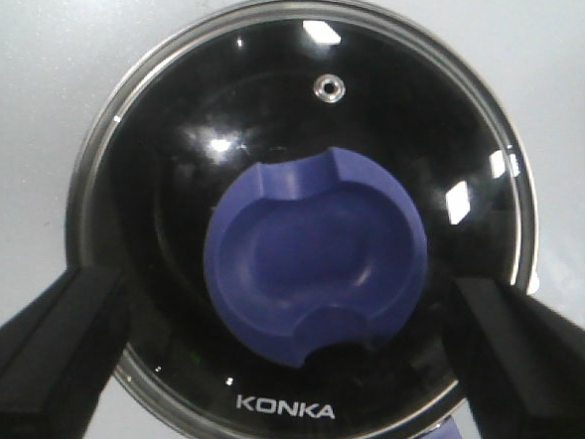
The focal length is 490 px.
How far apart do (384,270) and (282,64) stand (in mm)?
82

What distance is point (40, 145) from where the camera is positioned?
0.856 feet

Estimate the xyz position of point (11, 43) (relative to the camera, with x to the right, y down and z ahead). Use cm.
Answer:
(-14.8, -9.3, 25.4)

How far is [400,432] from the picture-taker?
0.19 metres

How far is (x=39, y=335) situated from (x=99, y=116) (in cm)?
10.9

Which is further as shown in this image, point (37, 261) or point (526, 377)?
point (37, 261)

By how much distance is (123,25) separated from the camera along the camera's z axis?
256 mm

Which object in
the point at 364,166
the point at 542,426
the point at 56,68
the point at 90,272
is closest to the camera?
the point at 542,426

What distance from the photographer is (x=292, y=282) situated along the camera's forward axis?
5.31 inches

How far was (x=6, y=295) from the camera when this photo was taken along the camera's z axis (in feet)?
0.88

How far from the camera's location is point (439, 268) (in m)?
0.18

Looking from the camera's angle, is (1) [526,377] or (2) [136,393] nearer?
(1) [526,377]

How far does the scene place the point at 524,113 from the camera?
0.895 ft

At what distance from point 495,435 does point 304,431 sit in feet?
0.36

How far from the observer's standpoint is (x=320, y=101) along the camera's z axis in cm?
17.0

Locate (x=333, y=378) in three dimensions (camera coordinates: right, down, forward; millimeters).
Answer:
(14, 56, 176)

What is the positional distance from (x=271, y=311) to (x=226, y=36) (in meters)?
0.10

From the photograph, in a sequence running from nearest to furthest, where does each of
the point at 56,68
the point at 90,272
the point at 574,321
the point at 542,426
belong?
the point at 542,426, the point at 90,272, the point at 56,68, the point at 574,321

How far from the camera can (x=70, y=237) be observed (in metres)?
0.17

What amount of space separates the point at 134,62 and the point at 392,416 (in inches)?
8.36

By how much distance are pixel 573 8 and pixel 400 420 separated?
238 mm

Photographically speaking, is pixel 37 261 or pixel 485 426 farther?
pixel 37 261

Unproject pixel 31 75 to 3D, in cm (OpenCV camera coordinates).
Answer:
(-13.9, -7.6, 25.7)
